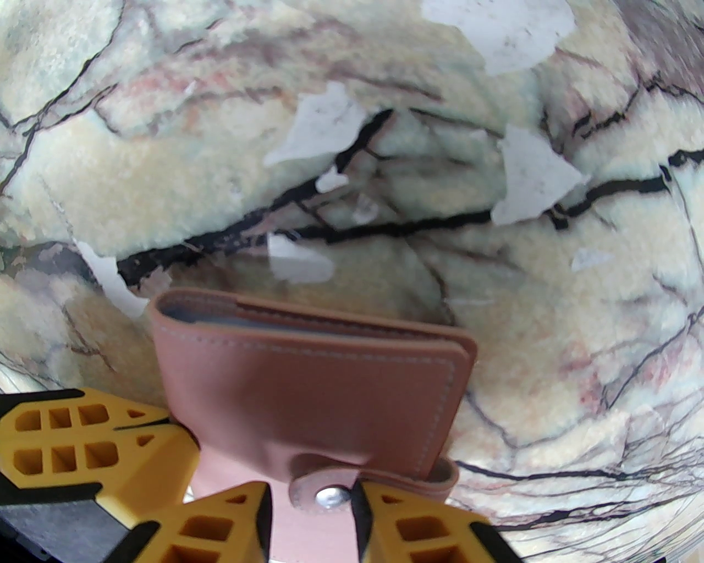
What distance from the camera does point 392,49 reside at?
61 mm

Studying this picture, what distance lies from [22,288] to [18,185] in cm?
4.1

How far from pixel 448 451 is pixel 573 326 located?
0.05 meters

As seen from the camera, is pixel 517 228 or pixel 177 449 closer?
pixel 517 228

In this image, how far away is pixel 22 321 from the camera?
0.377 ft

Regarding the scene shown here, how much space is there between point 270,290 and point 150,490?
0.06m

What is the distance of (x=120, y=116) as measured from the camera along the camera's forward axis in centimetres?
7.6

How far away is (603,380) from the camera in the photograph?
0.08 meters

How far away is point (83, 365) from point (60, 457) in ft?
0.15

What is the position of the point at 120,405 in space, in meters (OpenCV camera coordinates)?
(-0.063, 0.039, 0.101)

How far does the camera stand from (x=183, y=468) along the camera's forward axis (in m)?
0.09

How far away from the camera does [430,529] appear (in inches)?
2.61

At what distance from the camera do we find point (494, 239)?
7.2 centimetres

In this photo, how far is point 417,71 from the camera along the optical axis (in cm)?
6.2

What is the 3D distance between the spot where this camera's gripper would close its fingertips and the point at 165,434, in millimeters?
46

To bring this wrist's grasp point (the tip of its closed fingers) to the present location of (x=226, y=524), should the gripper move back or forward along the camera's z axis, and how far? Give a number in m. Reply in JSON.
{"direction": "back", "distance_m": 0.024}

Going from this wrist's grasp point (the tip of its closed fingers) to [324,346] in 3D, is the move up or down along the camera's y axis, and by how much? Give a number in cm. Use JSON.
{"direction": "up", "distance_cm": 3.6}

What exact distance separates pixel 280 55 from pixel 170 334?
2.62 inches

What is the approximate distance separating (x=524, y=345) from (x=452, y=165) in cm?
4.7

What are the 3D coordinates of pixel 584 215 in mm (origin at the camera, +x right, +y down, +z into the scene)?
(60, -16, 65)

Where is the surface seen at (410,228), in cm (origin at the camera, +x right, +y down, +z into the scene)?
(1.9, -1.1, 7.5)

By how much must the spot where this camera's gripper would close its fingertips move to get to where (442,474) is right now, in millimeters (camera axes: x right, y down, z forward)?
(33, 5, 1)

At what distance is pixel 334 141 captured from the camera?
0.07m
